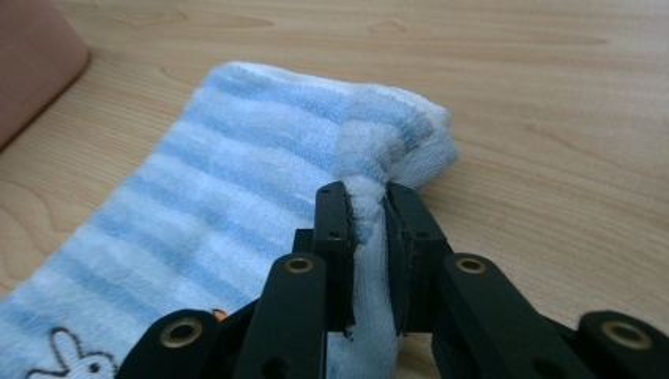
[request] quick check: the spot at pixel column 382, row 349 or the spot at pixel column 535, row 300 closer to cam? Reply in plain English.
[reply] The spot at pixel column 382, row 349 is nearer the lens.
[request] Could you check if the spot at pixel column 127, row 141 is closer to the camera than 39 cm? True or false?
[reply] true
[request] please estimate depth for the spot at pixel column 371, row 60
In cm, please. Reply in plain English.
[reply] The spot at pixel column 371, row 60 sits about 17.6 cm away.
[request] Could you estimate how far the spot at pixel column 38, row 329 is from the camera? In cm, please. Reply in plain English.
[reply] Close to 9.2 cm.
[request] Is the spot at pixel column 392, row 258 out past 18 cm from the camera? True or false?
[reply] false
